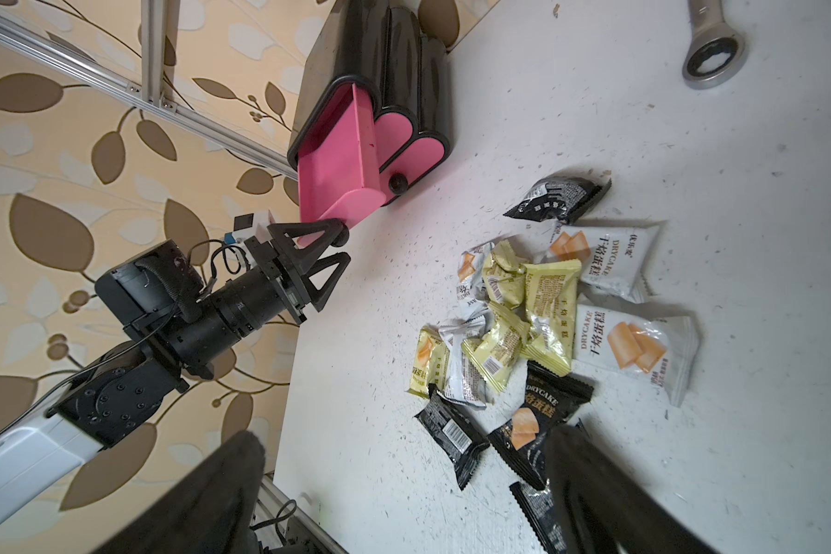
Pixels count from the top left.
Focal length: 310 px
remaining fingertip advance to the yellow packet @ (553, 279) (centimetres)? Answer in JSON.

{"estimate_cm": 16.9}

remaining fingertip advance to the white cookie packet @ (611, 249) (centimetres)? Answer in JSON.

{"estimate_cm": 16.5}

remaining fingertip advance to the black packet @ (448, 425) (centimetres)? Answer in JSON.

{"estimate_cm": 15.4}

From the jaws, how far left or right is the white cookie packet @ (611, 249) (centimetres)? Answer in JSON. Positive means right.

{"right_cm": 16.6}

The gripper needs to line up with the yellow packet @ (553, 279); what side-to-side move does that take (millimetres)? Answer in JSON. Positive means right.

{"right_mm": 128}

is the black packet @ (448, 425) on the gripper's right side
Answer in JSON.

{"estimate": true}

